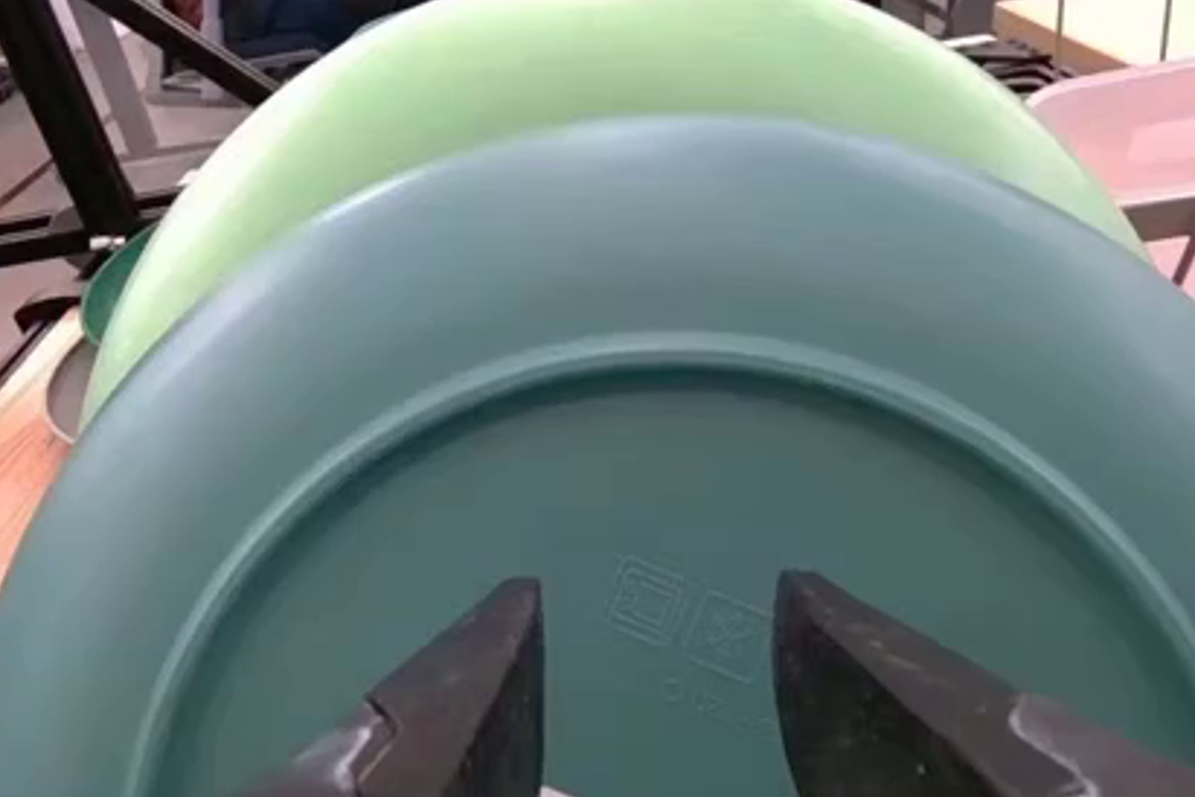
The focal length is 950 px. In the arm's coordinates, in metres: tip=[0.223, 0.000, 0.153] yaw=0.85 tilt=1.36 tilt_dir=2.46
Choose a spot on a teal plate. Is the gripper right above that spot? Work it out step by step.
Teal plate: at (667, 356)
Where the gripper would land: (654, 629)
Error right in the image ≈ 0.005 m
Error up in the image ≈ 0.015 m
Image right, in the arm's axes = (cos(yaw), sin(yaw)) = (cos(0.85), sin(0.85)) = (0.660, 0.751)
Image up, in the arm's axes = (-sin(yaw), cos(yaw)) = (-0.751, 0.660)
Move = error right × image right + error up × image up = 0.005 × (0.660, 0.751) + 0.015 × (-0.751, 0.660) = (-0.008, 0.014) m
Goal = tip + move = (0.223, 0.000) + (-0.008, 0.014) = (0.215, 0.014) m
Length of the move = √((-0.008)² + 0.014²) = 0.016 m
Lined up (within 0.02 m)? 0.016 < 0.02, so yes
